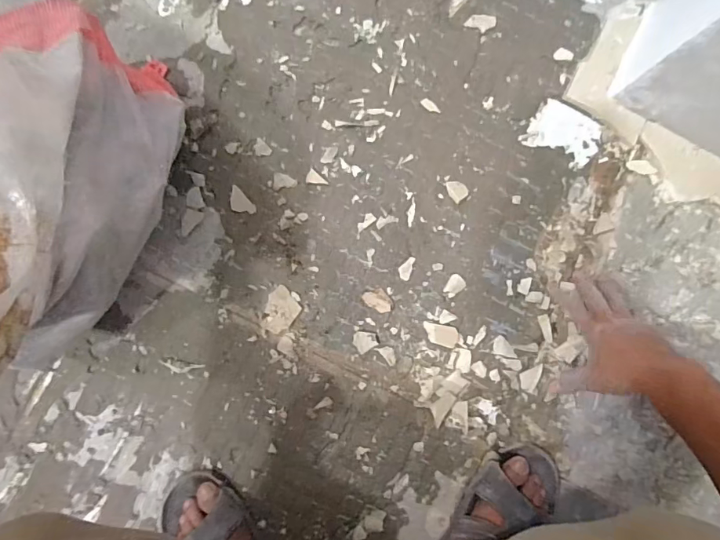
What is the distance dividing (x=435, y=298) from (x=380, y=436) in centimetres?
20.0

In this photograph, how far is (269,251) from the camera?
2.042ft

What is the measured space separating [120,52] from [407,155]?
42.0 cm

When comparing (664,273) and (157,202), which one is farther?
(664,273)

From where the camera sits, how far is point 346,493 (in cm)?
60.9

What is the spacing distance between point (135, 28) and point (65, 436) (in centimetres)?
55.2

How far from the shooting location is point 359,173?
635mm

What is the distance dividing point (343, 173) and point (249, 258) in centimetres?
17.4

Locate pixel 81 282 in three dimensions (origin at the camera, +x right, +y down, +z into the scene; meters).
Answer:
(-0.282, 0.013, 0.465)

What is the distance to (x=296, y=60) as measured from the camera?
2.092 feet

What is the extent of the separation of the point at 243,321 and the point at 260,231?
0.123 m

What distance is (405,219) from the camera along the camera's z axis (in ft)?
2.071

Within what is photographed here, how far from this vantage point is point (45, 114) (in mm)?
306

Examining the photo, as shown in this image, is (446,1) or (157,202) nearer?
(157,202)

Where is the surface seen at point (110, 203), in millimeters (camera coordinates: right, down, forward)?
(-245, -65, 451)

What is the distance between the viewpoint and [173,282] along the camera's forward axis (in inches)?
24.18

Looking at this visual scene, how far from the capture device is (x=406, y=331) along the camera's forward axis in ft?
2.046

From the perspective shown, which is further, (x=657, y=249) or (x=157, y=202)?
(x=657, y=249)

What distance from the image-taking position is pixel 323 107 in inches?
25.10

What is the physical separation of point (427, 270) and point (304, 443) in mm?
284

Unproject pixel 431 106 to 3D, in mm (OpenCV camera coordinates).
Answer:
(100, -229, 641)
